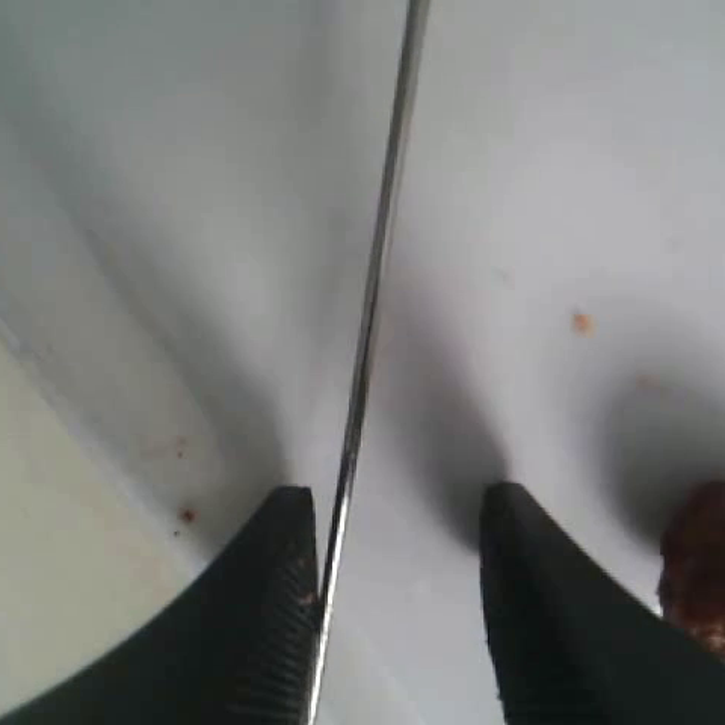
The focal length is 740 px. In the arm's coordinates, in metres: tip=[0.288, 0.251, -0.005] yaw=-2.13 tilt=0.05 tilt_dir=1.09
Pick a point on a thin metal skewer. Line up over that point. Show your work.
Thin metal skewer: at (366, 343)
Spot straight below the gripper: (402, 527)
Gap right in the picture: about -0.007 m
Gap up in the picture: about 0.031 m
Picture right, in the arm's axes = (cos(yaw), sin(yaw)) = (cos(-2.13), sin(-2.13)) = (-0.531, -0.848)
Picture up, in the arm's axes = (-sin(yaw), cos(yaw)) = (0.848, -0.531)
Move = gap right * picture right + gap up * picture up = -0.007 * (-0.531, -0.848) + 0.031 * (0.848, -0.531) = (0.030, -0.011) m
Goal = tip + move = (0.288, 0.251) + (0.030, -0.011) = (0.318, 0.240) m
Length of the move = sqrt(0.030^2 + (-0.011)^2) = 0.032 m
Lined up before moving (within 0.02 m)? 0.032 >= 0.02, so no
